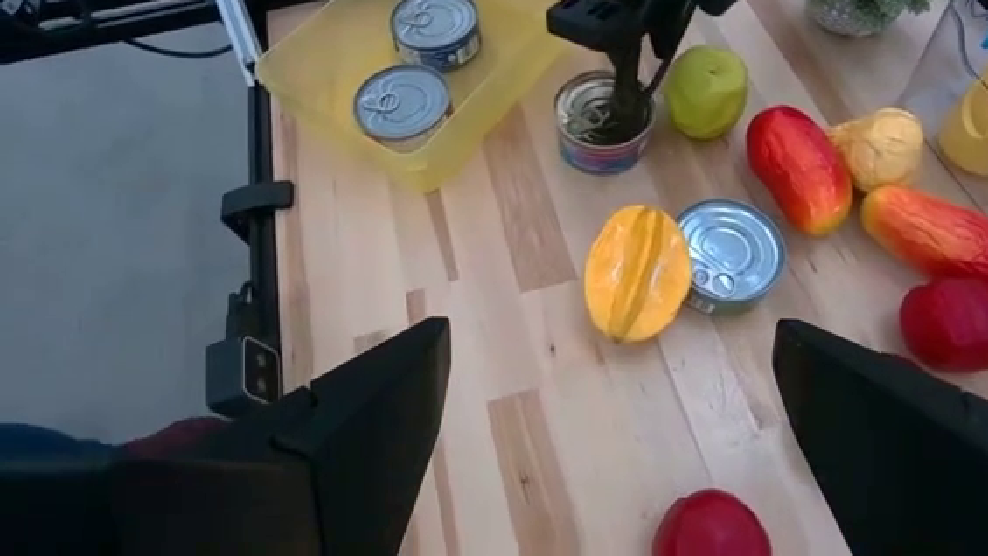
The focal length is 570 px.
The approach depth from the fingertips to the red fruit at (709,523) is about 14.5 centimetres.
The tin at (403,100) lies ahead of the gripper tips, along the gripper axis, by 41.8 centimetres.
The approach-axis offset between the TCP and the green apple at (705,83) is 38.1 centimetres.
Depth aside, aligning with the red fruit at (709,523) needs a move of 7.3 centimetres right and 20.1 centimetres down.
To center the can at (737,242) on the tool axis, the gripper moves 12.2 centimetres right and 9.2 centimetres down.
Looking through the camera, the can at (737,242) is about 42.3 centimetres away.
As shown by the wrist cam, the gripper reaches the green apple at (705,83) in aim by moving up.
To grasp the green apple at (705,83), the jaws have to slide right.
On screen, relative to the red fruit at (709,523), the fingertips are higher.
